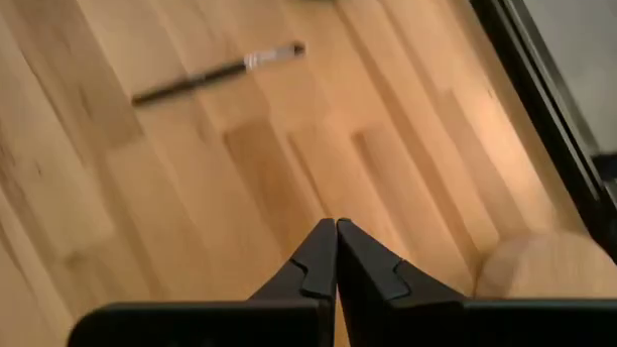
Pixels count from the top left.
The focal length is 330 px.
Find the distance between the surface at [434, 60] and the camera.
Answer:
29.8 centimeters.
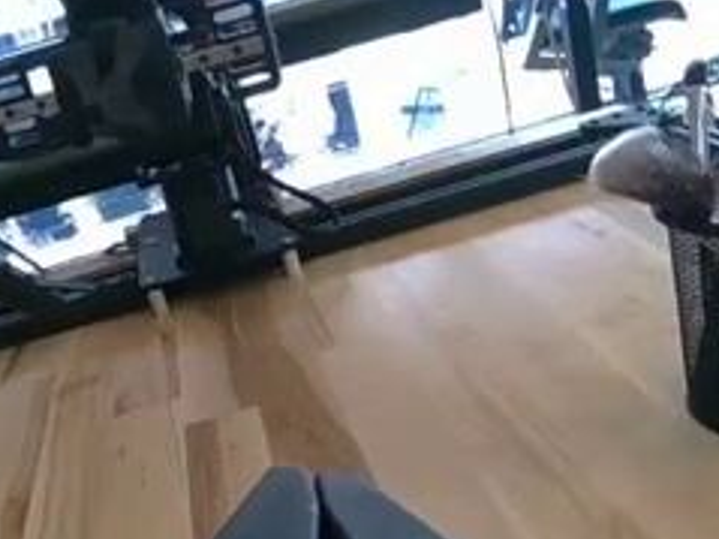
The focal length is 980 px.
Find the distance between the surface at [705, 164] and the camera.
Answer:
40.8 centimeters.
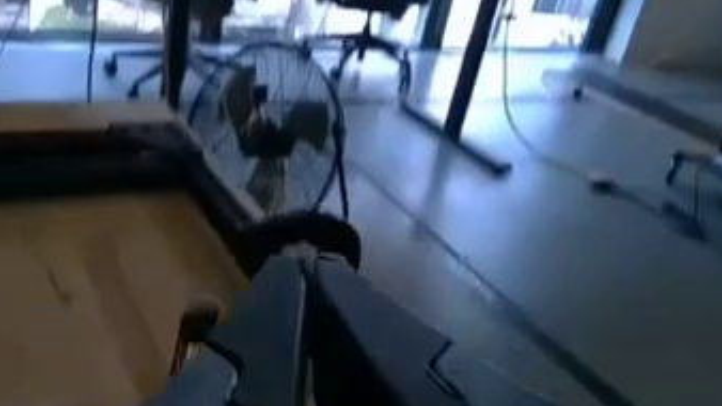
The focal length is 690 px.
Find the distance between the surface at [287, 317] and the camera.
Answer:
8.2 centimeters.
